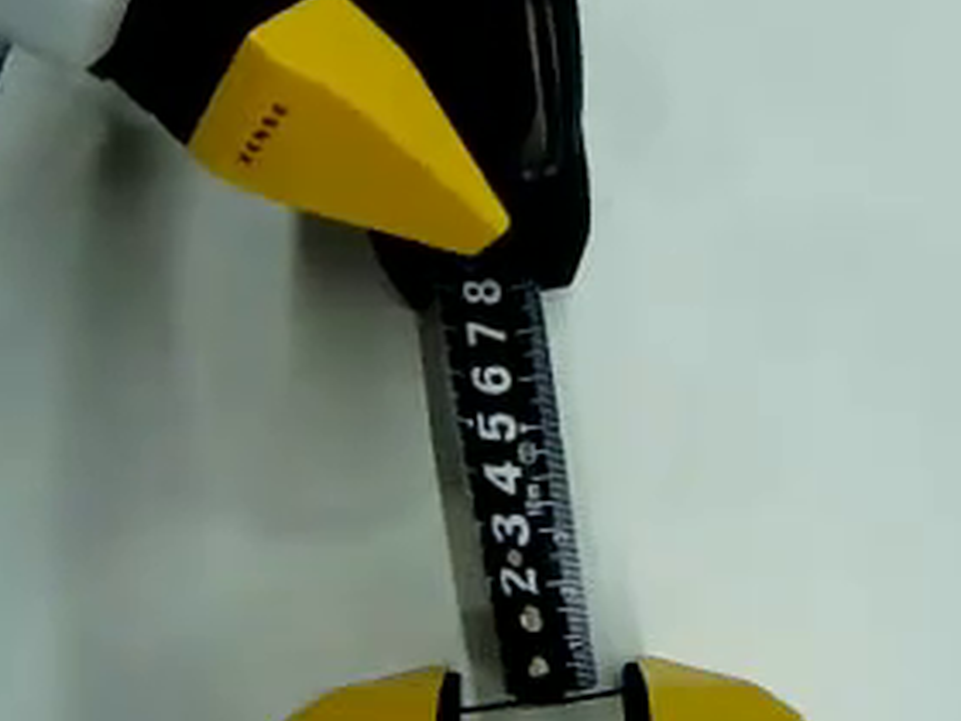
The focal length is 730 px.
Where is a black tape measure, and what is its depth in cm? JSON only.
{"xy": [489, 317], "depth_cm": 14.2}
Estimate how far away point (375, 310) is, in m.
0.16
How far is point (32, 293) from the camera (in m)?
0.17
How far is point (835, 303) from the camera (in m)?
0.16
